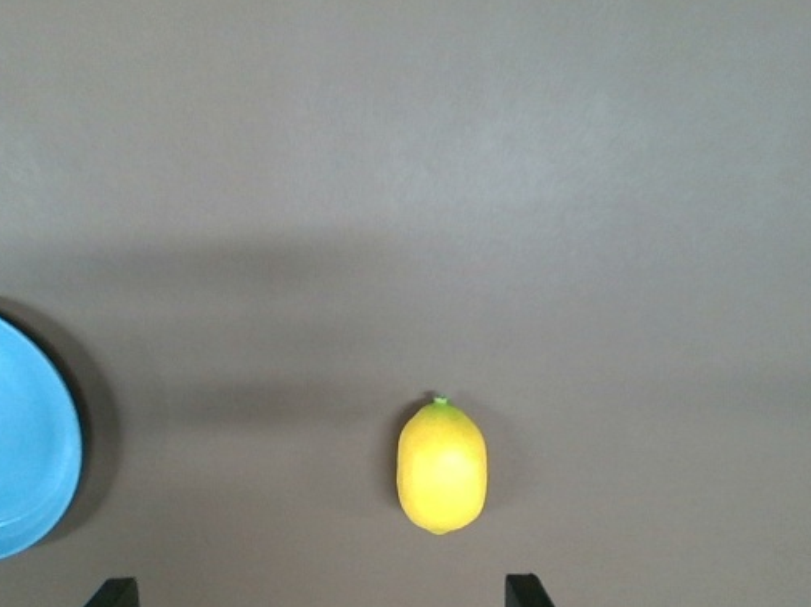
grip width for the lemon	2.2 inches
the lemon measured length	3.5 inches
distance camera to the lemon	15.1 inches
